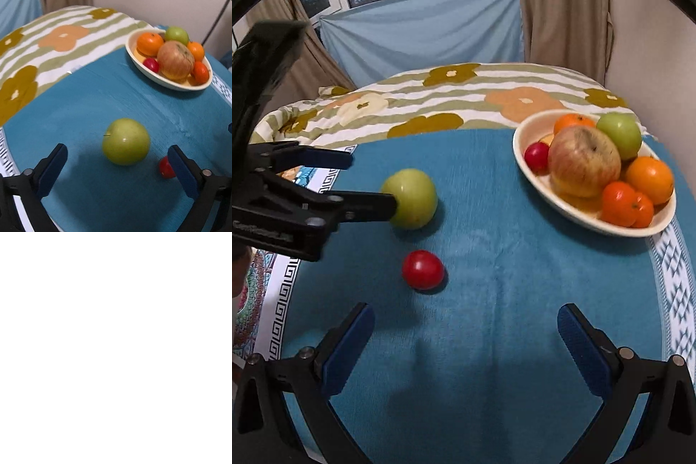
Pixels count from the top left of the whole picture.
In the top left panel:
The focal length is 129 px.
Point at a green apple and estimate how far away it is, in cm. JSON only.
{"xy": [126, 141], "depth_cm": 12.4}
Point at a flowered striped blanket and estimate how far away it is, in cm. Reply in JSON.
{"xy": [35, 50], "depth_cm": 51.2}
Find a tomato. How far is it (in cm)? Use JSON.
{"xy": [164, 169], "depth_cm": 13.7}
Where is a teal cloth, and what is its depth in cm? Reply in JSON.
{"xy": [98, 98], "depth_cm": 20.2}
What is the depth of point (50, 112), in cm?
18.4
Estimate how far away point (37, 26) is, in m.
0.621
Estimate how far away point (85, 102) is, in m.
0.197
